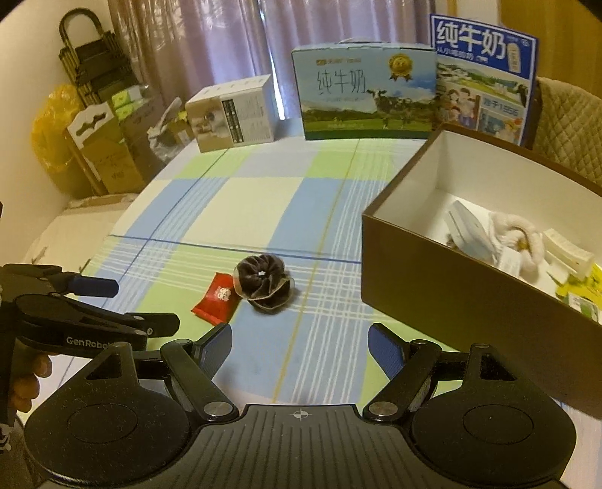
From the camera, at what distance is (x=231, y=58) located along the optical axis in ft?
4.064

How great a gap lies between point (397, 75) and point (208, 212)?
0.429 m

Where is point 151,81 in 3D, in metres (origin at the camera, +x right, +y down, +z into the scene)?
(-0.979, -1.183, 1.388)

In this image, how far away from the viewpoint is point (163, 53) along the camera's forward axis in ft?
4.041

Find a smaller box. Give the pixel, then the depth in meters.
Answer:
(233, 113), 0.529 meters

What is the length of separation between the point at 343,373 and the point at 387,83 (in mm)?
498

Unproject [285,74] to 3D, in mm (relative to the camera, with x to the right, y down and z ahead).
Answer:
(-77, -996, 1270)

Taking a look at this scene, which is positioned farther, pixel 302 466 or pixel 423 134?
pixel 423 134

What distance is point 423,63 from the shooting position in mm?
392

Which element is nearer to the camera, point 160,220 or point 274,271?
point 274,271

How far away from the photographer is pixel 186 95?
143.5 centimetres

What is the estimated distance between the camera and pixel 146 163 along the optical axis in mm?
1082

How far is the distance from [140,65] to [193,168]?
5.112 ft

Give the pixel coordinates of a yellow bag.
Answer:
(53, 139)

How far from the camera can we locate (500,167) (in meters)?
0.300

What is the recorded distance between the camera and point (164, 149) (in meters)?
1.056

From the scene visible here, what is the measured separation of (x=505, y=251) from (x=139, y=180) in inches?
51.04

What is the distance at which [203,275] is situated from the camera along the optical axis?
0.356 m

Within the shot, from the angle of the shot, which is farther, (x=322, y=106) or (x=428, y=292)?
(x=322, y=106)
